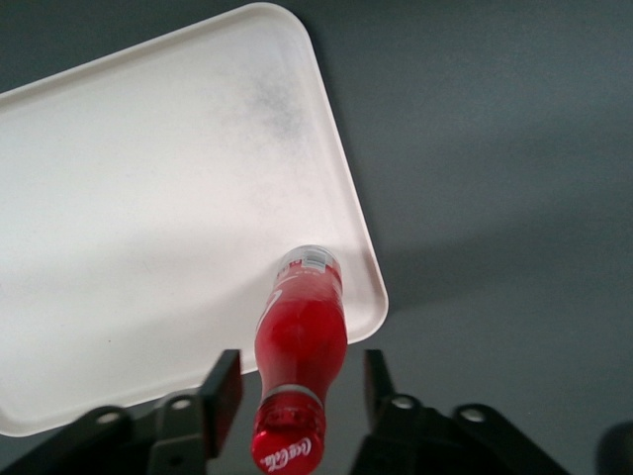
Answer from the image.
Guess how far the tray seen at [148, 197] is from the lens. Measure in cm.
29.1

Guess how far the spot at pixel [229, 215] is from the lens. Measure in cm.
29.5

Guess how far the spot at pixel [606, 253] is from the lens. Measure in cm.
30.5

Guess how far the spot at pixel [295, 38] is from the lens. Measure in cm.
26.8

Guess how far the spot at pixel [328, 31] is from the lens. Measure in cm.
26.7

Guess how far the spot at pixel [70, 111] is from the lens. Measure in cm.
27.7

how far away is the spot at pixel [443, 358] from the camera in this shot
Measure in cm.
32.4

